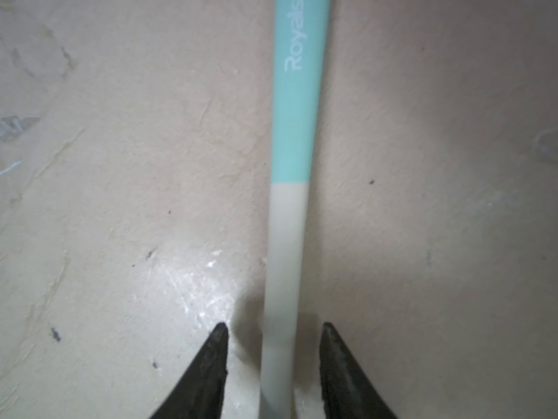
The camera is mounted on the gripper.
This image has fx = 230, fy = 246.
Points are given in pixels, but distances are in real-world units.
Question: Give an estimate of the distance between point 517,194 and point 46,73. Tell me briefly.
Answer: Straight line: 8.6 inches.

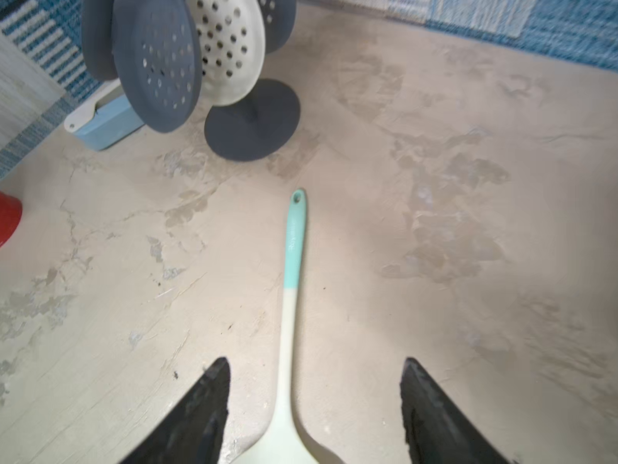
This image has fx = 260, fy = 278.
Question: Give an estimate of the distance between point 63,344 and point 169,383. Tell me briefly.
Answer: Straight line: 5.6 inches.

